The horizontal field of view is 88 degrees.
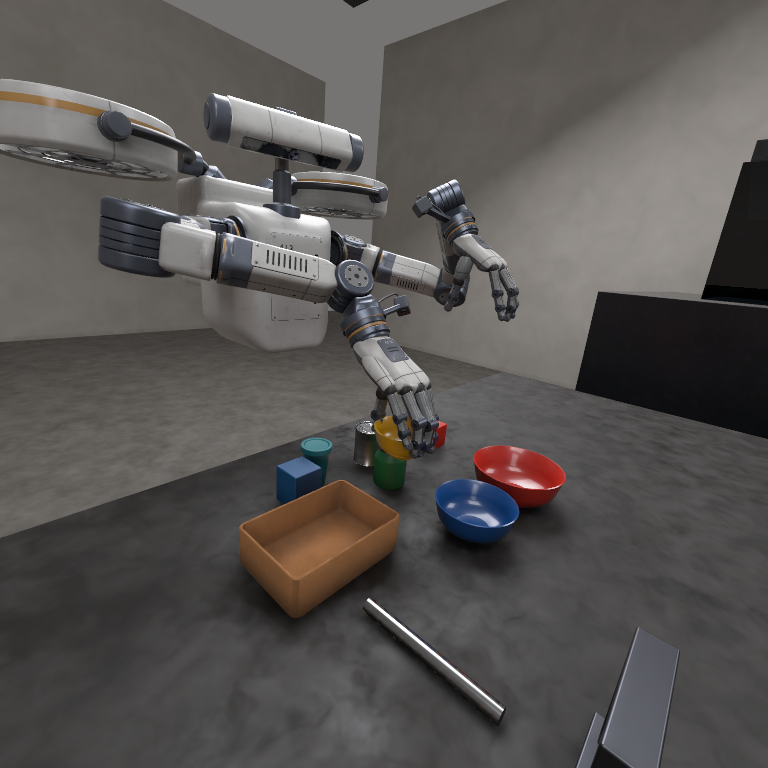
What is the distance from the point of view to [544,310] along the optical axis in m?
4.596

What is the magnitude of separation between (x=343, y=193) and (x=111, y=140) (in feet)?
1.706

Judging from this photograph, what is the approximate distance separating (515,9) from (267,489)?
227.84 inches

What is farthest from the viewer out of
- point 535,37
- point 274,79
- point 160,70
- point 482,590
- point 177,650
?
point 274,79

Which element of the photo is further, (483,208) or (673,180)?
(483,208)

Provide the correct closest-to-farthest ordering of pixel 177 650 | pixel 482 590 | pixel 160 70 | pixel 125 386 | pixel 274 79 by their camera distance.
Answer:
pixel 177 650, pixel 482 590, pixel 125 386, pixel 160 70, pixel 274 79

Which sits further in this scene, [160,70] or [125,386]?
[160,70]

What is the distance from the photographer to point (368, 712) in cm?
34.0

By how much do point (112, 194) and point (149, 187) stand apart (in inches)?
18.20

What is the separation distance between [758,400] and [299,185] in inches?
61.48

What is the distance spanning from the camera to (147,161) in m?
0.671

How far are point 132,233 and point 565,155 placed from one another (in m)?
4.898

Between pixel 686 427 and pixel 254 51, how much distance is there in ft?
23.993

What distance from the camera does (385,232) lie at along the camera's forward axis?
5.947m

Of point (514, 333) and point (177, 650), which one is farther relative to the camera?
point (514, 333)

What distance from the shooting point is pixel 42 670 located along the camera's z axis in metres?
0.351

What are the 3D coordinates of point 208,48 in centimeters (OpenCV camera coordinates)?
(-235.8, -450.7, 529.7)

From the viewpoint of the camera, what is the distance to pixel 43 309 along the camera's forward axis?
185.66 inches

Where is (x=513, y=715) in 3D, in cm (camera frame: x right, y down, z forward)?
(11.4, 29.2, 34.7)

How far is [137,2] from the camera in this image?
15.240 ft

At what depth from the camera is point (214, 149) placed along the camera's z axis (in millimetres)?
5668

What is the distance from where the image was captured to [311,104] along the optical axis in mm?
6602

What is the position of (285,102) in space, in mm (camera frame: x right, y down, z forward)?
(-1565, -4472, 6264)
